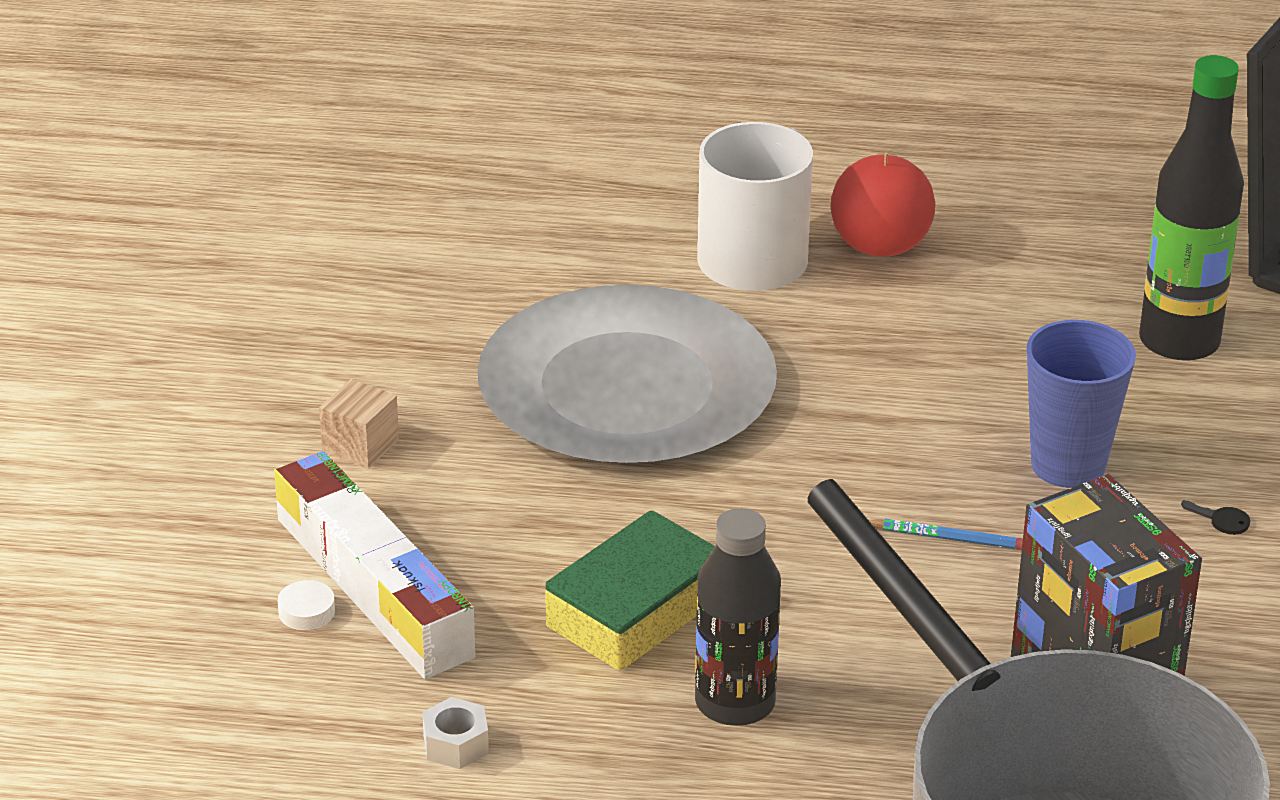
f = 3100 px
How much distance separates the camera from the point at [1056, 507] (feet)? Round it.
6 ft
The point at [319, 458]: less than 10 ft from camera? Return a boolean.
true
In this photo, does the bottle @ [737, 623] lie less than 3 ft from the point the shot was taken from? Return a boolean.
false
